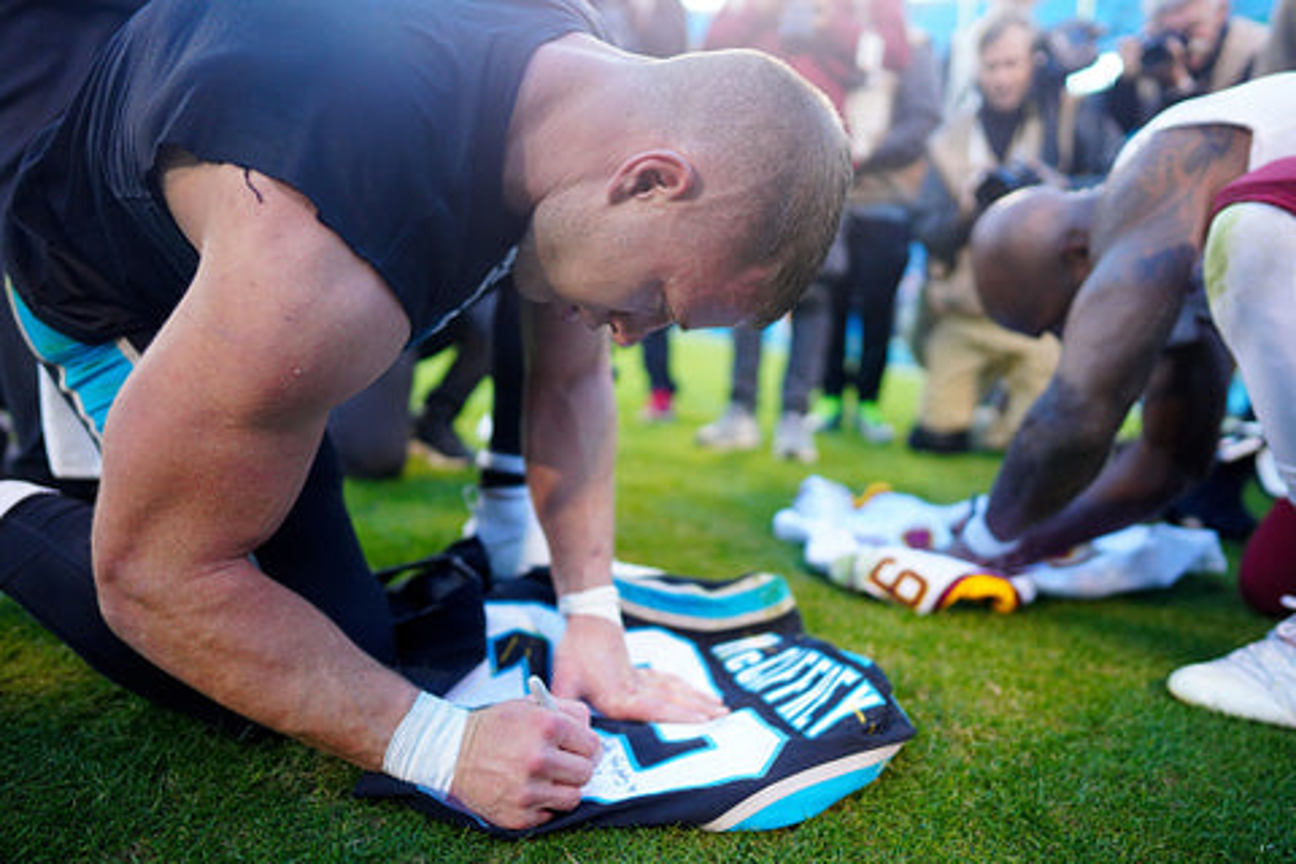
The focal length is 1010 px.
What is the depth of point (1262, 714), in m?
1.107
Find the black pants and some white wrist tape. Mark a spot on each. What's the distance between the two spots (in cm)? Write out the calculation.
Black pants: at (865, 301), depth ≈ 290.8 cm
White wrist tape: at (427, 743), depth ≈ 81.6 cm
Offset in the image plane ≈ 102.3 cm
Depth offset = 290.8 − 81.6 = 209.2 cm
Distance = √(offset in the image plane² + depth offset²) = √(102.3² + 209.2²) = 232.9 cm
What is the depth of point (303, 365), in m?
0.698
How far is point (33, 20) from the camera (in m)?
0.942
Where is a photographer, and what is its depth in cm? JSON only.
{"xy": [949, 211], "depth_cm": 266.9}
